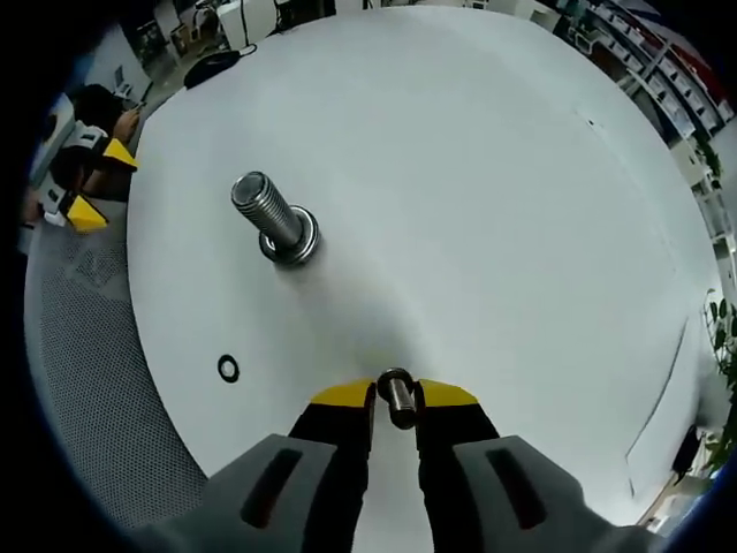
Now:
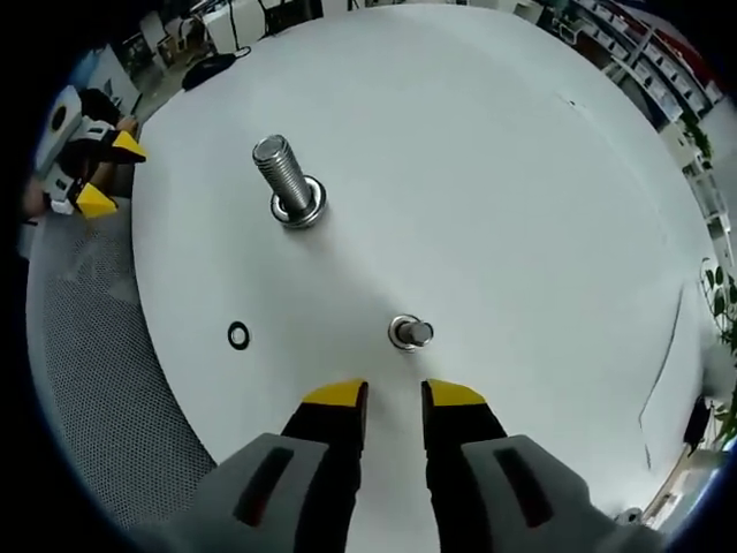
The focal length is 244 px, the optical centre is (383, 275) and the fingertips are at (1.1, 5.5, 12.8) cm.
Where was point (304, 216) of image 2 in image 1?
[295, 252]
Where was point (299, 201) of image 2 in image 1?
[289, 237]
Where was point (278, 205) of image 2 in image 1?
[266, 242]
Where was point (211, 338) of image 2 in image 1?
[202, 366]
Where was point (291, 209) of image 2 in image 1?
[281, 245]
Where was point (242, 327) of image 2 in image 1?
[232, 361]
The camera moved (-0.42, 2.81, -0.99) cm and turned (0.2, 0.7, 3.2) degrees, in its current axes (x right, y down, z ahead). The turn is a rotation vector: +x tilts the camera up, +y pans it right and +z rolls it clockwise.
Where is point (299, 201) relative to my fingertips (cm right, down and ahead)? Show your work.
Match in image 1: (289, 237)
Lens distortion: too large to triangulate
Depth by eye ≈ 13.8 cm
Right of the camera ≈ -5.1 cm
Down from the camera ≈ -4.6 cm
From the fingertips = (right, down, depth) - fingertips = (-5.1, -4.6, 13.8) - (1.1, 5.5, 12.8) = (-6.2, -10.1, 1.0) cm
Between the fingers? no
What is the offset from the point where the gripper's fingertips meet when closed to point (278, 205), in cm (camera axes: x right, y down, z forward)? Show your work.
Match in image 1: (266, 242)
Lens distortion: too large to triangulate
Depth by eye ≈ 14.5 cm
Right of the camera ≈ -7.0 cm
Down from the camera ≈ -4.6 cm
From the fingertips = (right, down, depth) - fingertips = (-7.0, -4.6, 14.5) - (1.1, 5.5, 12.8) = (-8.1, -10.1, 1.7) cm
Between the fingers? no
